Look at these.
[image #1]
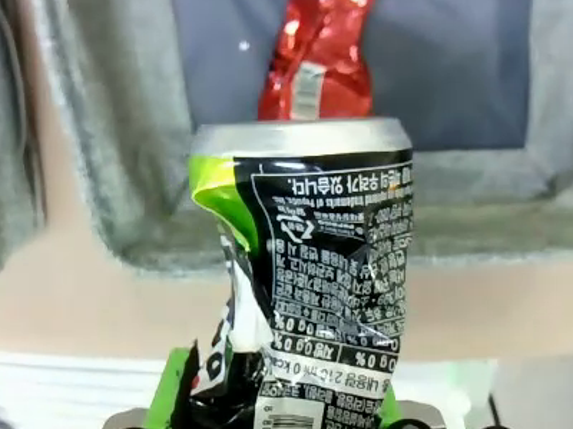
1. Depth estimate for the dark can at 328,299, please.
Approximately 10 cm
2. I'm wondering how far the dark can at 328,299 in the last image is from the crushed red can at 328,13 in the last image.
Approximately 17 cm
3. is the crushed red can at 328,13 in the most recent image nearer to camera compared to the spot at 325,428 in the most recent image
Nope
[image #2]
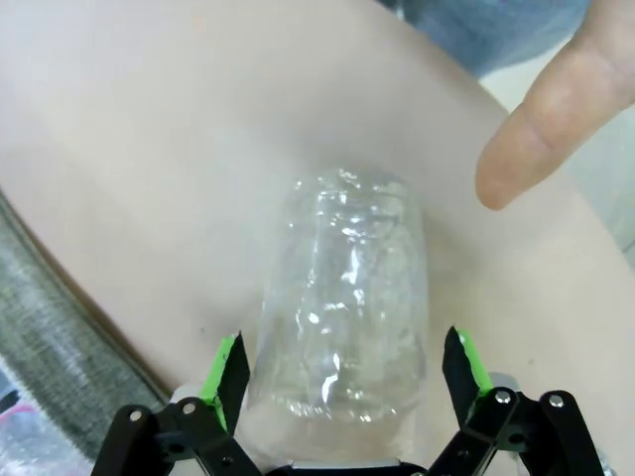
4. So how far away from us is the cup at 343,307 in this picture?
Approximately 15 cm
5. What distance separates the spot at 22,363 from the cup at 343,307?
Approximately 16 cm
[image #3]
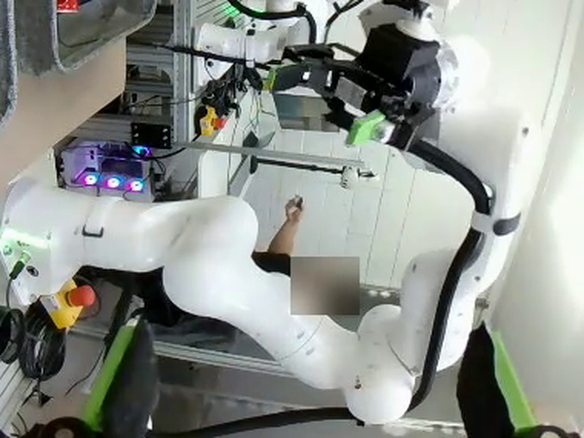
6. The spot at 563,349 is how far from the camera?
Approximately 279 cm
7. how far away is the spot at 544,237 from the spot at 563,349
Approximately 73 cm
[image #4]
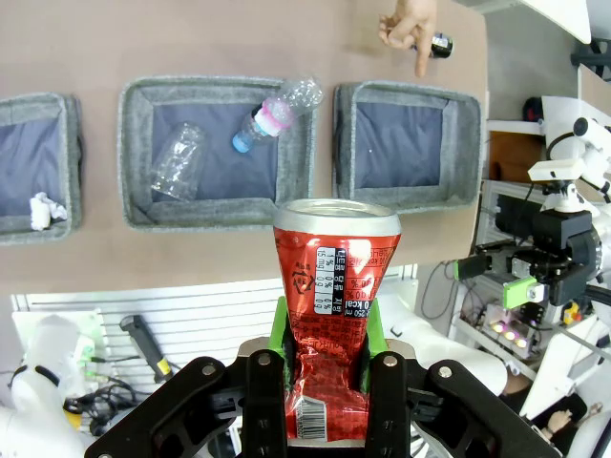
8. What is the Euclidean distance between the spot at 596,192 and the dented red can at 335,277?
Approximately 179 cm
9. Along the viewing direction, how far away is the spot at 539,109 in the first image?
Approximately 29 cm
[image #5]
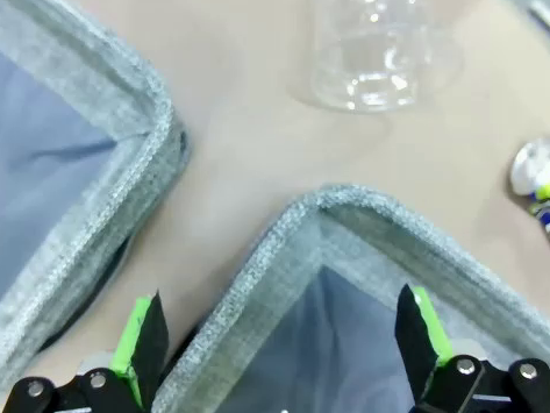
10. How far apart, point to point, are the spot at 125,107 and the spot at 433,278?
Approximately 20 cm
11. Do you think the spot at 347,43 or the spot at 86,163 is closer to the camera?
The spot at 86,163
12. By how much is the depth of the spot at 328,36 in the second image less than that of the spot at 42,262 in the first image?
18 cm
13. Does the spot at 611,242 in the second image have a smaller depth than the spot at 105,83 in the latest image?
Yep
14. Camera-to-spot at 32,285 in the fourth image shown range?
Approximately 48 cm
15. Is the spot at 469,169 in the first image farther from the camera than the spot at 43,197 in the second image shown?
Yep
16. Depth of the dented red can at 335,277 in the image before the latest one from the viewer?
Approximately 11 cm
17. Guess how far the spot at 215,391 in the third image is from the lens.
Approximately 335 cm
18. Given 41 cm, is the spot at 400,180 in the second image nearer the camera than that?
Yep
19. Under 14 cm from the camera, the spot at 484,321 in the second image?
Nope
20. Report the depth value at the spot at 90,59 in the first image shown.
Approximately 23 cm
